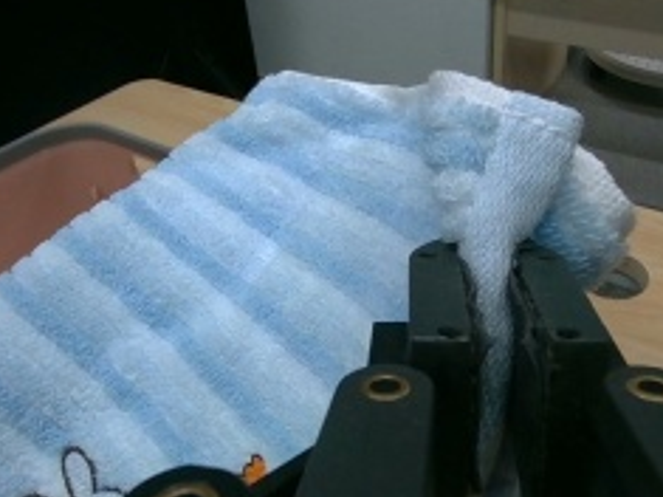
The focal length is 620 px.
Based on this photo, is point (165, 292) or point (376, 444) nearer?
point (376, 444)

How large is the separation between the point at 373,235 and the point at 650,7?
1297mm

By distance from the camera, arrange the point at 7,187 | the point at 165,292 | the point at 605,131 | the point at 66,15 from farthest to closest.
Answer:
the point at 605,131
the point at 66,15
the point at 7,187
the point at 165,292

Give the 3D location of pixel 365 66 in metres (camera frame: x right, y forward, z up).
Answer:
(0.095, 1.639, 0.484)

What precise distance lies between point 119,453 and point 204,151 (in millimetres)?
94

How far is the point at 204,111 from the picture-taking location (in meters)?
0.64

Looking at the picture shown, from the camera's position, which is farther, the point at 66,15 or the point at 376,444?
the point at 66,15

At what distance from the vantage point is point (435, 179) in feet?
0.48

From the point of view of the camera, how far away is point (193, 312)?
0.536 ft

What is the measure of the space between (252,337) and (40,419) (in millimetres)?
48

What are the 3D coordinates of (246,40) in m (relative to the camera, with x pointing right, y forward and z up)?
(-0.205, 1.592, 0.521)

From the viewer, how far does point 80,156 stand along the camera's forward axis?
45.1 centimetres

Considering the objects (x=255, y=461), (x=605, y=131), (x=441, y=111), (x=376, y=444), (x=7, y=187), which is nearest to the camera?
(x=376, y=444)

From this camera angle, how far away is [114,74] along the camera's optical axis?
1549mm

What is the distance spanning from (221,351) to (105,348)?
3.0cm

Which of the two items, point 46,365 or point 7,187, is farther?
point 7,187

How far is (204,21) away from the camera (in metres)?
1.58

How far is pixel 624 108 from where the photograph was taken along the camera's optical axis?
5.455 ft

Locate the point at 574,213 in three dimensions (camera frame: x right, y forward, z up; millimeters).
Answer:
(49, 118, 7)

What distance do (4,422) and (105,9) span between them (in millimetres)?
1522

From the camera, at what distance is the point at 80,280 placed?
17.2cm

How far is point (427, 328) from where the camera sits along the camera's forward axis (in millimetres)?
81

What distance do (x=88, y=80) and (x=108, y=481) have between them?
154.2 cm
